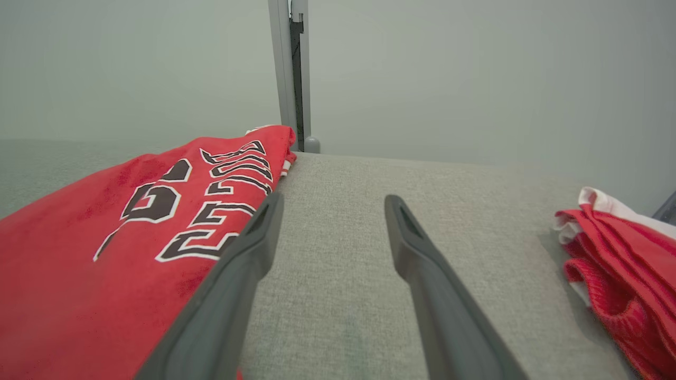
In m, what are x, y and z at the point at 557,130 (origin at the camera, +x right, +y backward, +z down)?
(0.496, -0.563, -0.128)

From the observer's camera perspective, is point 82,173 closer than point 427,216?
No

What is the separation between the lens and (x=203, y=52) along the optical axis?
535 mm

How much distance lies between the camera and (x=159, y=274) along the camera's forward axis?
137 millimetres

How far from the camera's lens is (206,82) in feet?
1.87

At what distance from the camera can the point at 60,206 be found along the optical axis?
8.13 inches

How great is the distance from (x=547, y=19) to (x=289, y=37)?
492mm

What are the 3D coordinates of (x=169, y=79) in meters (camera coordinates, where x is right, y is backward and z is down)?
(-0.372, -0.570, -0.241)

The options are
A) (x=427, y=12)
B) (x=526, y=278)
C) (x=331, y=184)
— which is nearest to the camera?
(x=526, y=278)

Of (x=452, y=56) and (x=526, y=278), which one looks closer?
(x=526, y=278)

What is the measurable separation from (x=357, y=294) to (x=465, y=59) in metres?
0.53

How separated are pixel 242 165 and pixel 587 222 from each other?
0.28 m

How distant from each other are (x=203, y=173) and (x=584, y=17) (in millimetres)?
683

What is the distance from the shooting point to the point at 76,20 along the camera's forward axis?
50.6cm

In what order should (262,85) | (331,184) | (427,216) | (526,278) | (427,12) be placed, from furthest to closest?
(262,85), (427,12), (331,184), (427,216), (526,278)

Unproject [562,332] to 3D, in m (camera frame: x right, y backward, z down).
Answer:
(0.145, -0.157, 0.093)

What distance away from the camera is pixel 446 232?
8.85 inches

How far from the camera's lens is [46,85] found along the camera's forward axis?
0.59m

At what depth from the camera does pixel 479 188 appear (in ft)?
0.94

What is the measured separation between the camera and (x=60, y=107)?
0.63 meters

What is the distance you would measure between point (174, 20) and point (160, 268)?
0.57 meters

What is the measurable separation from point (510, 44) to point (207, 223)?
1.991ft

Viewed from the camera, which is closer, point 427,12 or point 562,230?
point 562,230
